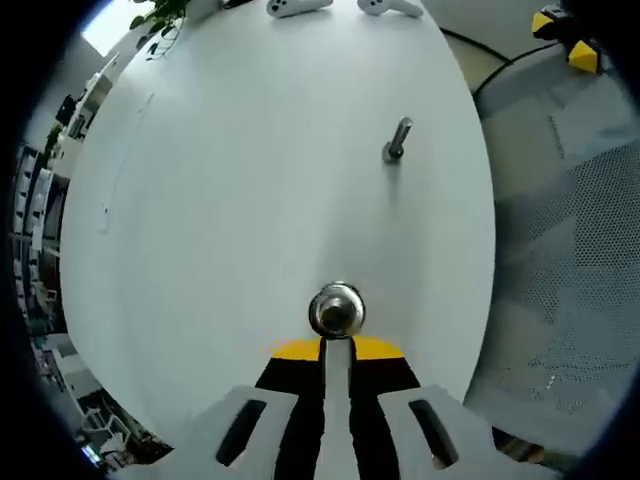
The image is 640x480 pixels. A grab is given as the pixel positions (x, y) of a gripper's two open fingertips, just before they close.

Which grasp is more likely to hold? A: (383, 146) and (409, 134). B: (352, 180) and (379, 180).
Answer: A

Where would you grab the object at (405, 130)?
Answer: [[385, 139], [409, 140]]

